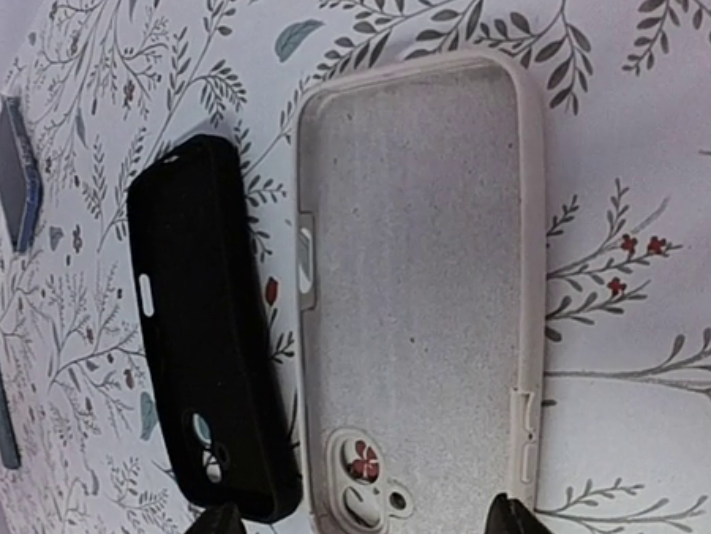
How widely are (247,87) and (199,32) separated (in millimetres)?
46

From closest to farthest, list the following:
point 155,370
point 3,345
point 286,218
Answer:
point 286,218
point 155,370
point 3,345

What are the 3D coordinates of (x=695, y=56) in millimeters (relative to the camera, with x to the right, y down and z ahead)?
(75, -46, 97)

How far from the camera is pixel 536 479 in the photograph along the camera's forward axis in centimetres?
13.0

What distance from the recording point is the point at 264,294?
19.2cm

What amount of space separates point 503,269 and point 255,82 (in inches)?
4.54

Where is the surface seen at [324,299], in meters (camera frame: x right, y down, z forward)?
(-0.010, 0.010, 0.168)

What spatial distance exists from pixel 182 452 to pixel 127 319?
0.081 metres

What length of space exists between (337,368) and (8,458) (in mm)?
553

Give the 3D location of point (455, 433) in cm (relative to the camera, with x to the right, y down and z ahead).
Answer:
(2.8, 4.7, 14.4)

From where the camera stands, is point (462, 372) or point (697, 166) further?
point (462, 372)

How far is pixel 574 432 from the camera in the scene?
122 millimetres

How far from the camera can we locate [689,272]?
103mm

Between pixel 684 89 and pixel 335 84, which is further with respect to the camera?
pixel 335 84

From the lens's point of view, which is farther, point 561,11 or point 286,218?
point 286,218

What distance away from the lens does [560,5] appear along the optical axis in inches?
4.55

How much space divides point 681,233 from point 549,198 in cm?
3.3

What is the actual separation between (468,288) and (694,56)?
8.1cm

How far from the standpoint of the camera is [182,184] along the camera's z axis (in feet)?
0.696

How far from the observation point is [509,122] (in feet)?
0.415

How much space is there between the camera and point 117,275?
271 millimetres

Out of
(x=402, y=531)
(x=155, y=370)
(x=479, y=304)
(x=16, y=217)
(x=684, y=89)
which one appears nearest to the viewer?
(x=684, y=89)

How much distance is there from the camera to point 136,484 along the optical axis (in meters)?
0.284
